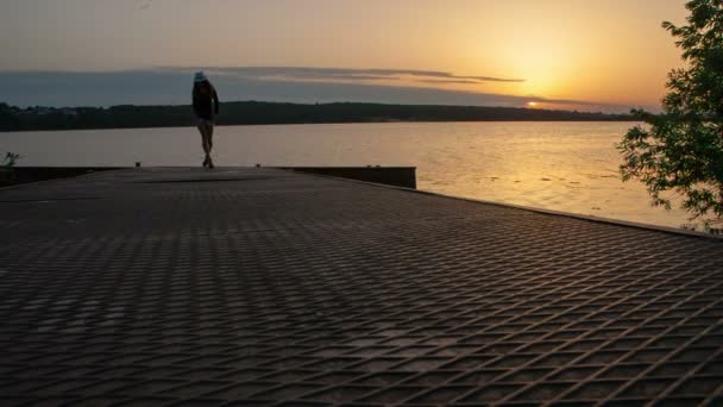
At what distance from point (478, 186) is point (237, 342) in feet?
234

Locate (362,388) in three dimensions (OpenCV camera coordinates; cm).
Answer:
(0, 47, 183)

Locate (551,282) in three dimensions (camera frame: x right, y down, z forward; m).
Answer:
(0.82, 0.34, 3.13)

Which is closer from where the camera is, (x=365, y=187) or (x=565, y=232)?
(x=565, y=232)

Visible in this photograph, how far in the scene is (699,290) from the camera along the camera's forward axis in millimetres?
2844

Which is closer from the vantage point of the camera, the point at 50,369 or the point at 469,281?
the point at 50,369

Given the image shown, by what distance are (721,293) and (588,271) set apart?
2.16ft

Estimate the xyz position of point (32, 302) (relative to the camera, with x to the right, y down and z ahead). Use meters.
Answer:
(-1.39, 0.42, 3.07)

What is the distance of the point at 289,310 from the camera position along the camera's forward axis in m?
2.81

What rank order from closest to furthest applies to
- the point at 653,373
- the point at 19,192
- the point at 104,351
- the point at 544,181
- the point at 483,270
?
the point at 653,373 < the point at 104,351 < the point at 483,270 < the point at 19,192 < the point at 544,181

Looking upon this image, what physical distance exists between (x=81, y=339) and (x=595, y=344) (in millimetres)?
1655

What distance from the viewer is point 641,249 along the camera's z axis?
4.02 metres

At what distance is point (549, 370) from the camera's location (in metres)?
1.91

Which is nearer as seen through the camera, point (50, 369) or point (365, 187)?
point (50, 369)

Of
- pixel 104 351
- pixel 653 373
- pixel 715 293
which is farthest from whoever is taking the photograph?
pixel 715 293

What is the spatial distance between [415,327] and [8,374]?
125cm

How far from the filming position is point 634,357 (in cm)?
200

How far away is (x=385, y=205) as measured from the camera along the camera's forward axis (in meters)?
7.55

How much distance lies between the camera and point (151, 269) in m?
3.81

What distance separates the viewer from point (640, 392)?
1724 mm

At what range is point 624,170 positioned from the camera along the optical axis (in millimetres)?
28578

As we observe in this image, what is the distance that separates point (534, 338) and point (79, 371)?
4.43ft

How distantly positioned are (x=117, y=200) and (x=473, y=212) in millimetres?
4576
